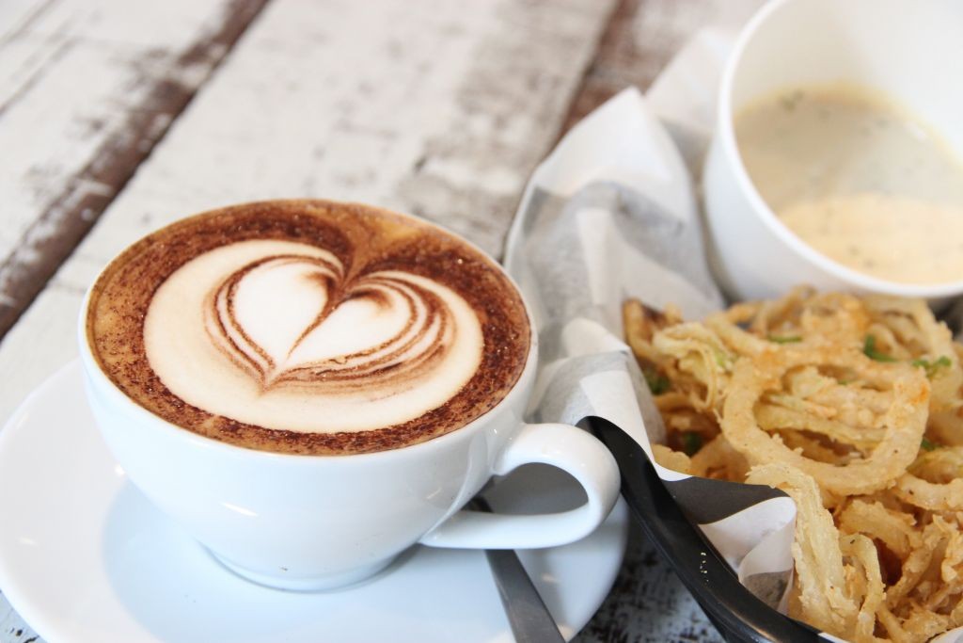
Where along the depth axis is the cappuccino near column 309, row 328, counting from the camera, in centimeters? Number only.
33.7
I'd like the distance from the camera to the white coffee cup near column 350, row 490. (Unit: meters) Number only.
0.305
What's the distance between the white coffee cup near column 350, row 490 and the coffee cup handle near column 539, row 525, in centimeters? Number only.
5.2
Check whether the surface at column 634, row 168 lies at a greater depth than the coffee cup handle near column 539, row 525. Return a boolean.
true
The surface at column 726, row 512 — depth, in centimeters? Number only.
34.2
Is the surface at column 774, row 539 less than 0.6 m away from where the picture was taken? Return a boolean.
true
